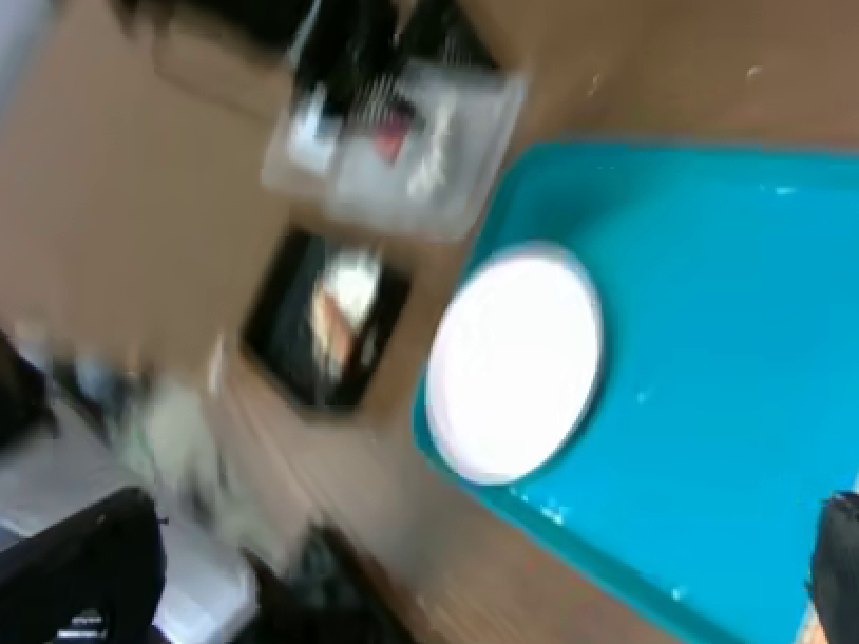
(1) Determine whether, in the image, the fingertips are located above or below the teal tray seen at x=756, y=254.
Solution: below
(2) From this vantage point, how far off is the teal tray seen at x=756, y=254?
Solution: 462 mm
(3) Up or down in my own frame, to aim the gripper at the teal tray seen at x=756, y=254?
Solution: down
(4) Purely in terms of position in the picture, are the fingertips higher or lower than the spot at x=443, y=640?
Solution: higher
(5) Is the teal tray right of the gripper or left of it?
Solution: right
